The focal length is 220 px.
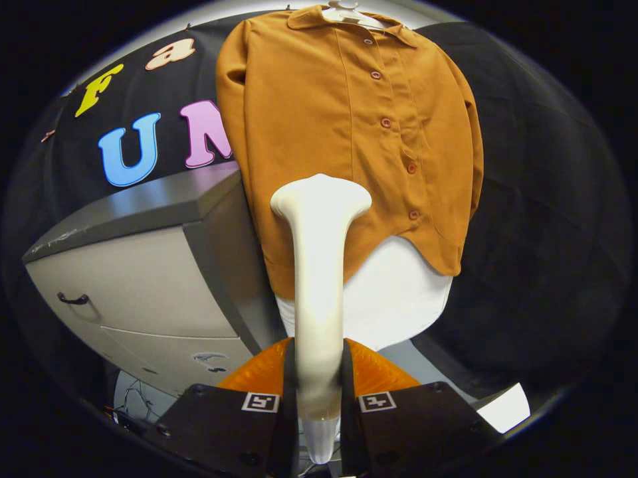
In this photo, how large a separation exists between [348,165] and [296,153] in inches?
2.77

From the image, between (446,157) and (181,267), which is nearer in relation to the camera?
(181,267)

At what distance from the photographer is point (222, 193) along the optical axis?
181 mm

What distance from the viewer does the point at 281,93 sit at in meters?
0.22

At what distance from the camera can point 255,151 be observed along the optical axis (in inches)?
9.33

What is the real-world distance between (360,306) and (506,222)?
23.76 inches

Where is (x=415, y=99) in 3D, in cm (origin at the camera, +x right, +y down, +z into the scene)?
(14.6, -25.0, 24.3)

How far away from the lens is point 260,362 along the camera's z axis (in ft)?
0.33

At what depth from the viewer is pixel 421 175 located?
29.5 cm

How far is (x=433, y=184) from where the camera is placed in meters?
0.30

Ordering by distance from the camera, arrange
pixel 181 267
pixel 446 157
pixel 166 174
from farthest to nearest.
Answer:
1. pixel 166 174
2. pixel 446 157
3. pixel 181 267

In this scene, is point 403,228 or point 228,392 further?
point 403,228

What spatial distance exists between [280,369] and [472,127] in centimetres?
49.3

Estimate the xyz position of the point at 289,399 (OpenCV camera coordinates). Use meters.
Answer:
(-0.013, 0.077, 0.066)

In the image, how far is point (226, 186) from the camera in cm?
19.4

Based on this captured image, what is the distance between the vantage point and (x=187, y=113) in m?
0.56

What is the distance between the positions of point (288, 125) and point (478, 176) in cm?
37.7

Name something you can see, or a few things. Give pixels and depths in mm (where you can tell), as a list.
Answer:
- white board (396, 292): 370 mm
- shirt (349, 133): 254 mm
- hanger (349, 12)
